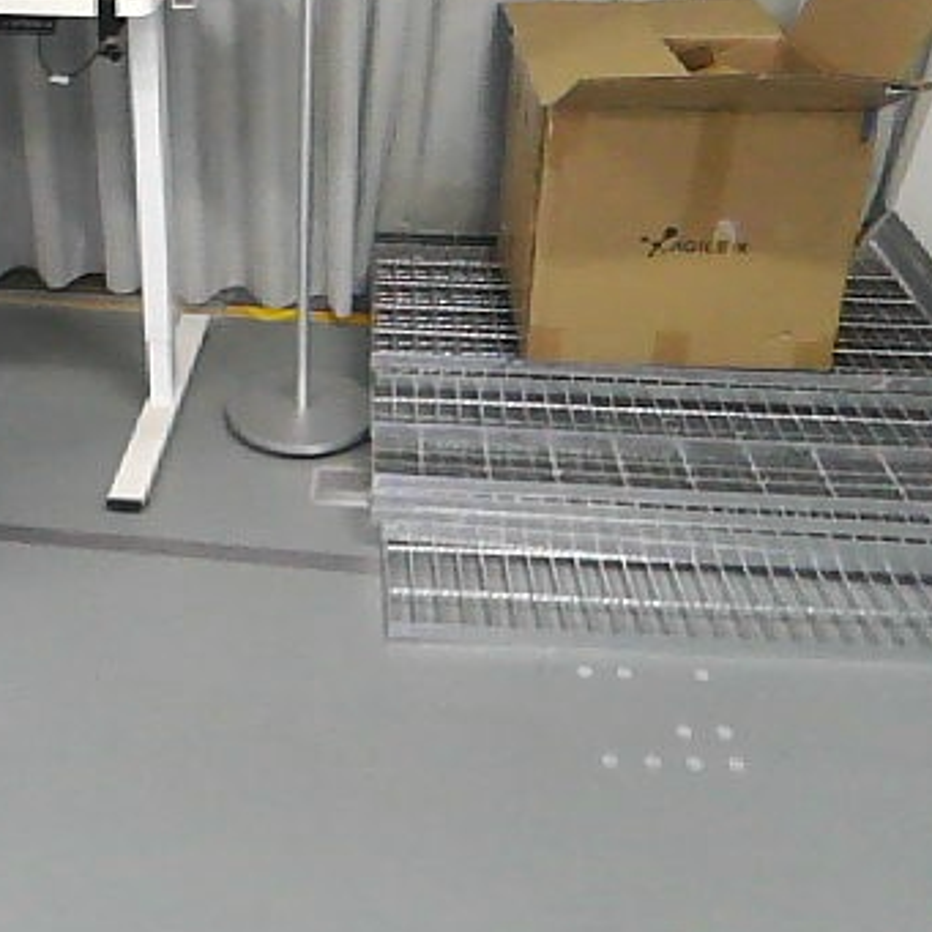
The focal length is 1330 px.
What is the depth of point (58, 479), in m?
2.245
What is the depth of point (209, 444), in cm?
246.2
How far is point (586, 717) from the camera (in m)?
1.781
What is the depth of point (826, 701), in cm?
178.7
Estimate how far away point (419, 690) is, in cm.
185.7
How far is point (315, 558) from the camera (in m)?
2.076
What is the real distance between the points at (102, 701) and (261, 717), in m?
0.219
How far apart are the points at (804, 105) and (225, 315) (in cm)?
123.2
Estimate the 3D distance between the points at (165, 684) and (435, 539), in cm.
48.1
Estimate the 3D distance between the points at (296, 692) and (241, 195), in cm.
126.1
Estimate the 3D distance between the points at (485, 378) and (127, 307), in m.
0.920
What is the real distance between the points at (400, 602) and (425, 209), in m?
1.145
